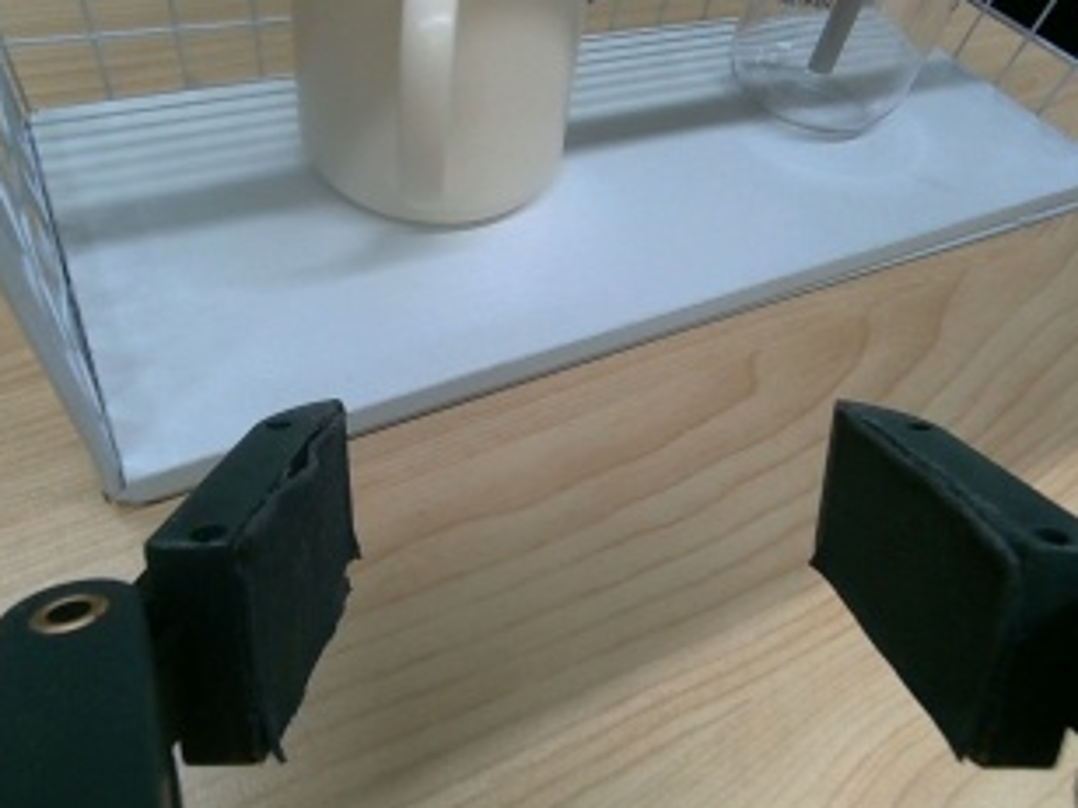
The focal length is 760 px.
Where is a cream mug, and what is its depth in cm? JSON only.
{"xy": [432, 68], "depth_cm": 16.5}
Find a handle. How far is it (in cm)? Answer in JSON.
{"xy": [421, 155], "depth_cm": 17.8}
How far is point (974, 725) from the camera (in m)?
0.071
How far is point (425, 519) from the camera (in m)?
0.192
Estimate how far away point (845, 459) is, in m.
0.095
